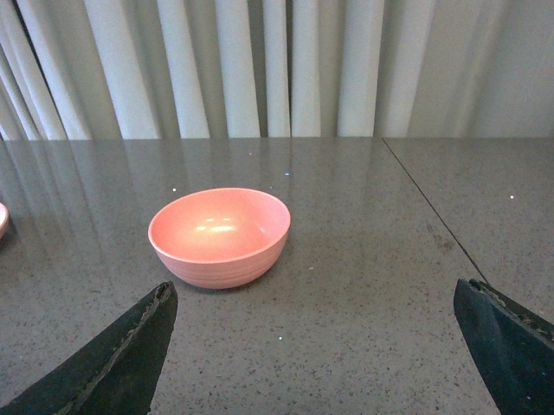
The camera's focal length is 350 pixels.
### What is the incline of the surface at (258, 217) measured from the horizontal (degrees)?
about 76°

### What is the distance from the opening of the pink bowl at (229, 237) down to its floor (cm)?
about 6cm

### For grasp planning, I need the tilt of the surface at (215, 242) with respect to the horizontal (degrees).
about 15°

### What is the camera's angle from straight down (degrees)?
about 61°

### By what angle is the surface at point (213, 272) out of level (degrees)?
about 72°

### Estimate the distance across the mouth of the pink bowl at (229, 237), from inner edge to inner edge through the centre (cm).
about 13cm

